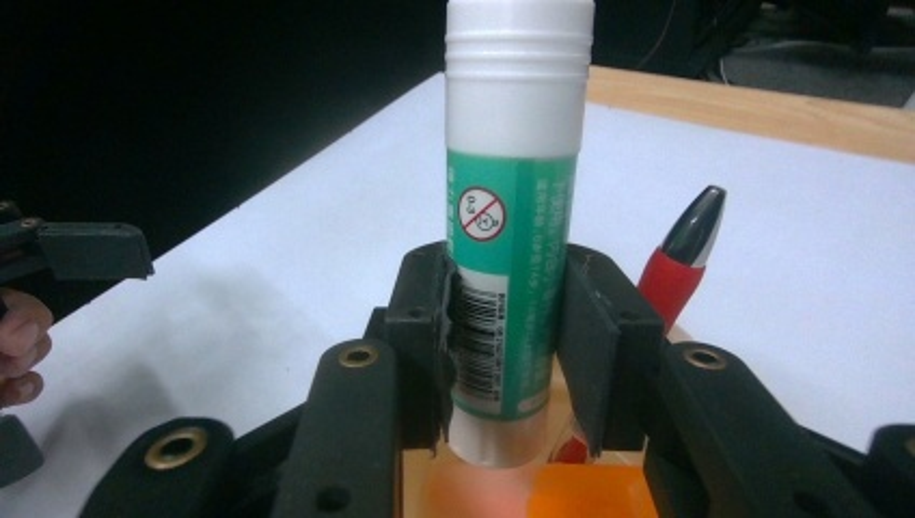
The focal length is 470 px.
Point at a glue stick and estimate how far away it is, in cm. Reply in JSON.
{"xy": [519, 39], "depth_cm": 7.3}
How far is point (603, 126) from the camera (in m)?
0.363
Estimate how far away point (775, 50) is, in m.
1.565
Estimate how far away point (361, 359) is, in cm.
7.2
